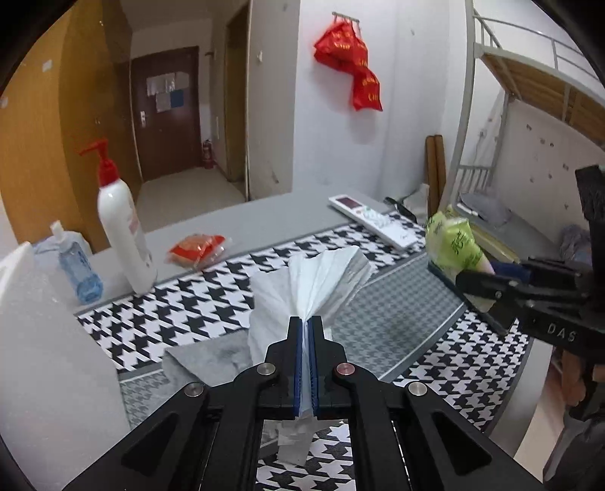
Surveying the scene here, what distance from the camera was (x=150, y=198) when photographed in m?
2.331

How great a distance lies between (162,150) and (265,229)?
3.547 meters

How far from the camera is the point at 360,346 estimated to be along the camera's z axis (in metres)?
0.220

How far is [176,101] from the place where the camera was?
2413 mm

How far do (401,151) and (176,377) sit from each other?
1991 millimetres

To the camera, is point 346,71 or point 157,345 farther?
point 346,71

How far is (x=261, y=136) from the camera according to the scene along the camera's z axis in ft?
4.990

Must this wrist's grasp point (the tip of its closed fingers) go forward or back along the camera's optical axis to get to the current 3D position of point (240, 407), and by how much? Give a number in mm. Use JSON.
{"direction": "back", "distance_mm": 75}

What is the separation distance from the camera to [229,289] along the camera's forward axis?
274mm

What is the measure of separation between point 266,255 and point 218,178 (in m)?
2.861

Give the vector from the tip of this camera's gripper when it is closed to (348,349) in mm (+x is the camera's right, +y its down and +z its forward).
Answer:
(44, 52, 87)

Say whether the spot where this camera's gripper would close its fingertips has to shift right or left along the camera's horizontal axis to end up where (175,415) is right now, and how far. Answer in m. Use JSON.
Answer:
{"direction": "left", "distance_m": 0.037}

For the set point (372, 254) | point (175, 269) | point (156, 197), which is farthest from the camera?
point (156, 197)

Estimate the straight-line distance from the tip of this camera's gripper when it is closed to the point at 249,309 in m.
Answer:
0.137

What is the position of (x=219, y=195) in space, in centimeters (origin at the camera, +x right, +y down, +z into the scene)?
(-91.5, -72.7, 232.5)

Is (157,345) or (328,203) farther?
(328,203)

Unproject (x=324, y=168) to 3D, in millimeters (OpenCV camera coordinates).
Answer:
(128, -594, 1383)

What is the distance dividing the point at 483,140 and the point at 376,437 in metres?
2.371

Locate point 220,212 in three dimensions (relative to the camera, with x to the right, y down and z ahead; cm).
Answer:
(-16.5, -9.9, 42.9)

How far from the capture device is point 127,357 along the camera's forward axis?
0.601ft

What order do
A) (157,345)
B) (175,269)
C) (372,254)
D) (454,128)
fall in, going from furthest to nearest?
(454,128), (372,254), (175,269), (157,345)

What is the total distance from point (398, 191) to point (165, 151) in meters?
3.258

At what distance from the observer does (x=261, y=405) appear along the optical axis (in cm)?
6.2

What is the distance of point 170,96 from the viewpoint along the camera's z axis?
2305 mm

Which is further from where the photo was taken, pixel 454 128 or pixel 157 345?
pixel 454 128

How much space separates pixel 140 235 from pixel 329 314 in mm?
260

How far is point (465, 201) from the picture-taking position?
1.188m
